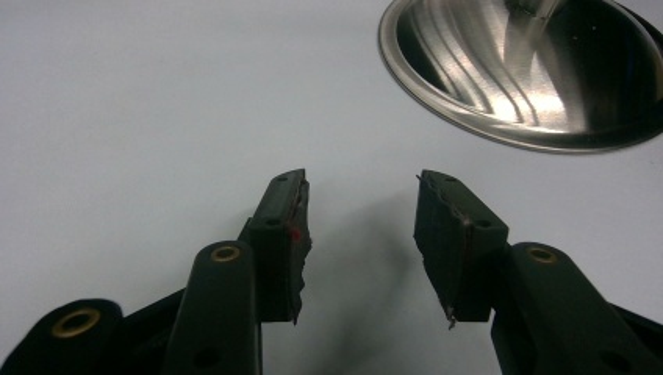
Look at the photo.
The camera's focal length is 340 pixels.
At what distance from the camera does the point at <177, 182> appear (mm)?
131 mm
The point at <296, 341> and the point at <199, 199>: which of them is farther from the lens?
The point at <199, 199>
distance the point at <199, 199> and the point at <108, 16>
[mm]
149 mm
